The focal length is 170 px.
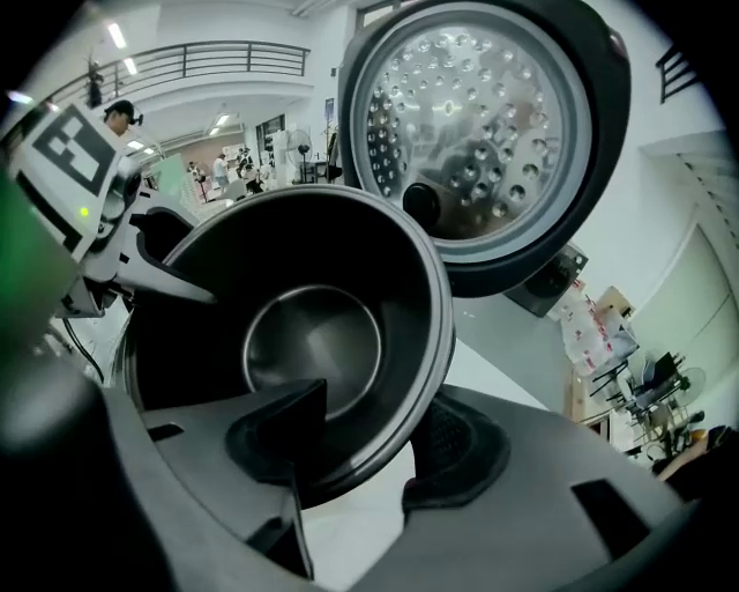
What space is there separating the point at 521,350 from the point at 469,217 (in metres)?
1.780

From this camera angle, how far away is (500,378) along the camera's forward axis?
311mm

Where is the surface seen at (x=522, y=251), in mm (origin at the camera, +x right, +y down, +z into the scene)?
(108, -29, 96)

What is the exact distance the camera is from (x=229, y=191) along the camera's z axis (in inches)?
60.83

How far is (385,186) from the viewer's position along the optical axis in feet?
0.614

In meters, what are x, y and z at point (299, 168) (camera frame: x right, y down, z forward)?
(-1.543, -2.874, 3.373)

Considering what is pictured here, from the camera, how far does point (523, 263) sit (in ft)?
0.316

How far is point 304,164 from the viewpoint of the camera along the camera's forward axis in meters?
3.241

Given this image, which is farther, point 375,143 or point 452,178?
point 375,143

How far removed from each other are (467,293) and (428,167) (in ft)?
0.396

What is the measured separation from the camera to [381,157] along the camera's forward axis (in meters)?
0.169

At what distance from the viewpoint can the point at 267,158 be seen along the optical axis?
397.2cm

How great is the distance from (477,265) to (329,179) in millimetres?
4123

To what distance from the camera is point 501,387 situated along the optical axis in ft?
0.970

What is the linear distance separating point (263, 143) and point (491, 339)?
689.6 cm

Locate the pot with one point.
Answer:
(313, 337)

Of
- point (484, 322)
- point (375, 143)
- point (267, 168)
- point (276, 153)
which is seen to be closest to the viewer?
point (375, 143)

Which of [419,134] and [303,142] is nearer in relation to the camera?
[419,134]
